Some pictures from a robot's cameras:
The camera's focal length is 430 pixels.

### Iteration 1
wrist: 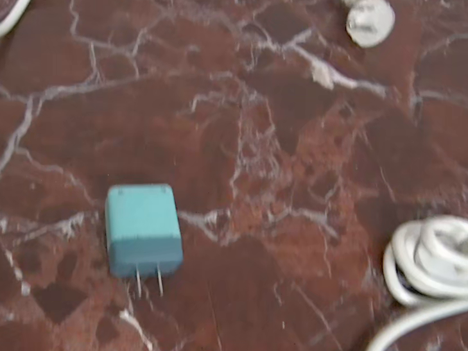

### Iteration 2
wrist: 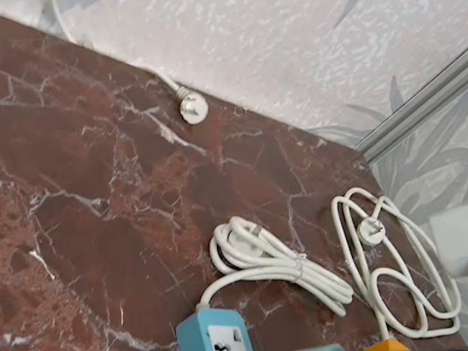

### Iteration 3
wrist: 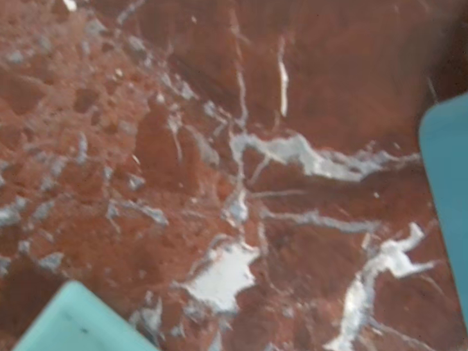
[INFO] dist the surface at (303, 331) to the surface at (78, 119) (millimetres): 83
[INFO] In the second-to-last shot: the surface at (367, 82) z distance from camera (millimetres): 793
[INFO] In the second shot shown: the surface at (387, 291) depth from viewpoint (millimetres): 619
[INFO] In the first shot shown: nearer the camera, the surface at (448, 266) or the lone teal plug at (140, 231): lone teal plug at (140, 231)
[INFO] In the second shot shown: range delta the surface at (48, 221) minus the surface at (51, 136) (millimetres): -61
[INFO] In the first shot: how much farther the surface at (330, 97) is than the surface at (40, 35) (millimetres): 76
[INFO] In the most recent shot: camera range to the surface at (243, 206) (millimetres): 124
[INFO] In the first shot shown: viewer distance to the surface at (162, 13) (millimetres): 356
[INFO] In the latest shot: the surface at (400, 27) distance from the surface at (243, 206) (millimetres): 69
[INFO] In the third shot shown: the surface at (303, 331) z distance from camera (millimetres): 125
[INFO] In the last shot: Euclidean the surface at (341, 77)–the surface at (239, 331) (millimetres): 74
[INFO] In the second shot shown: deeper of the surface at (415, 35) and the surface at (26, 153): surface at (415, 35)
